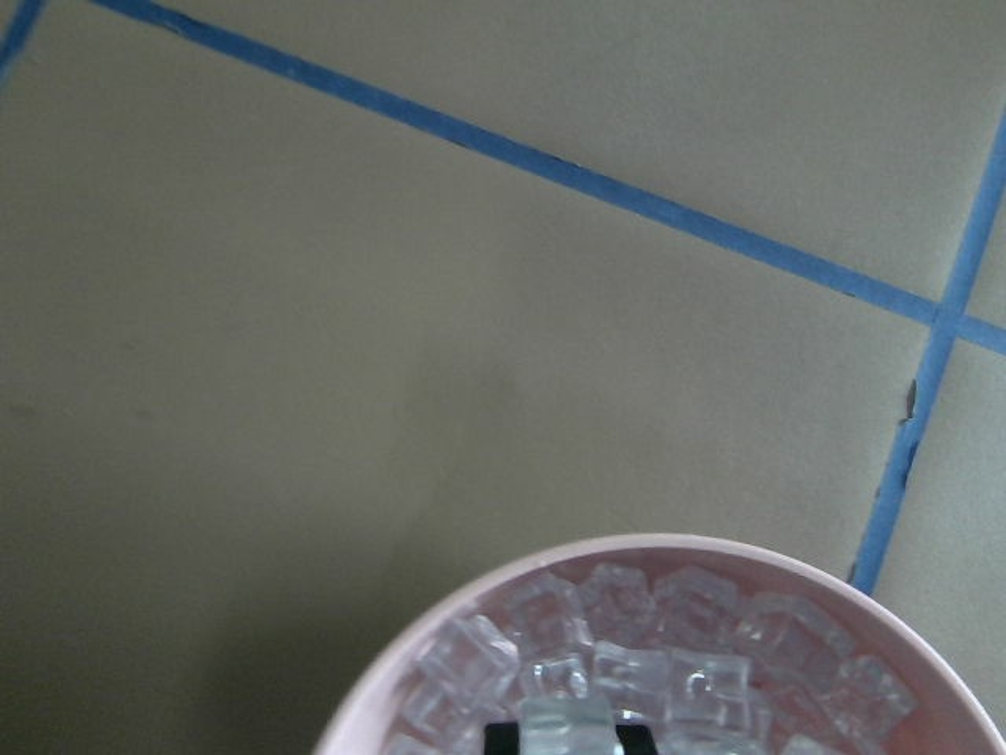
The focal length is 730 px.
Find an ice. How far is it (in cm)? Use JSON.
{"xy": [620, 606], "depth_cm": 24.3}
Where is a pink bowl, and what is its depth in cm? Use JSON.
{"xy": [948, 722], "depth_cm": 20.1}
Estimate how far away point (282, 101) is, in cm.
30.5
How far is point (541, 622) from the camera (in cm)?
24.0
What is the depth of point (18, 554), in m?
0.288
